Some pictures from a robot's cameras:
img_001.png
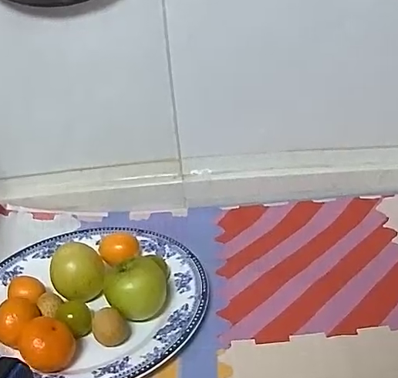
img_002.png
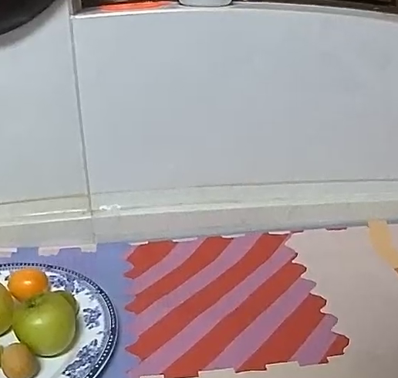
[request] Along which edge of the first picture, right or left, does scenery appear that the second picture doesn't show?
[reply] Left
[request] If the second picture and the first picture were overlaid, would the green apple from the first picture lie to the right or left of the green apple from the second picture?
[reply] Right
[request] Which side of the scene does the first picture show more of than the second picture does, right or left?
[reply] Left
